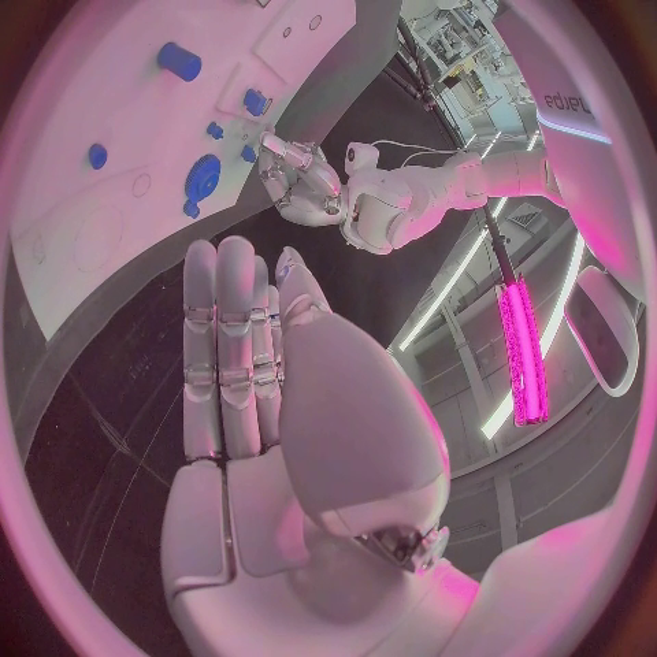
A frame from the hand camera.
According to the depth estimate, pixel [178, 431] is 2 feet from the camera.
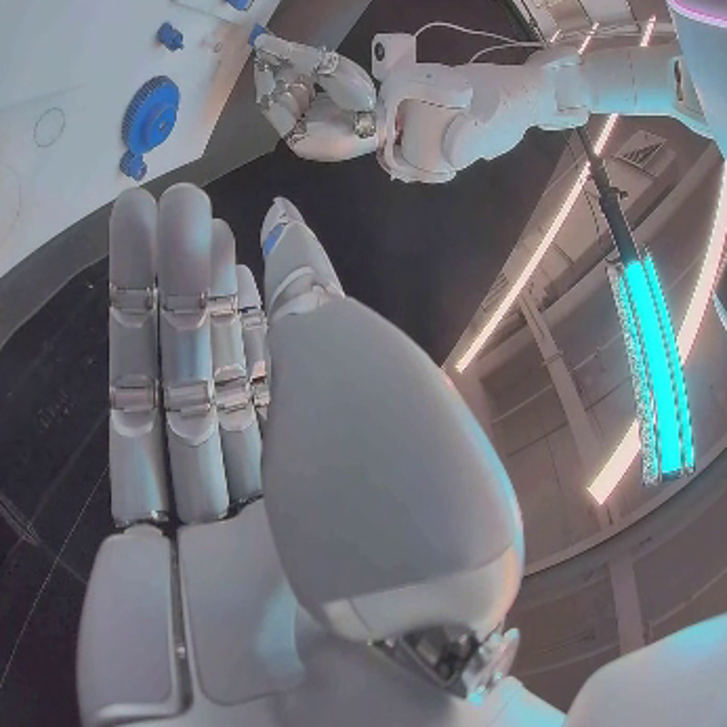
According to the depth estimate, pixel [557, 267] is 9 feet from the camera.
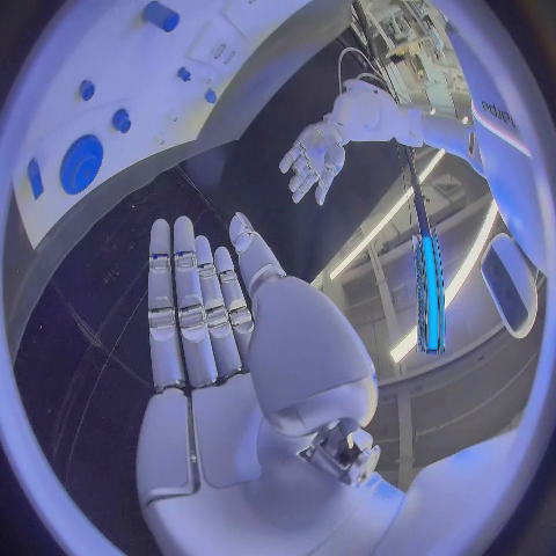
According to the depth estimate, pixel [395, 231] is 9 feet from the camera.
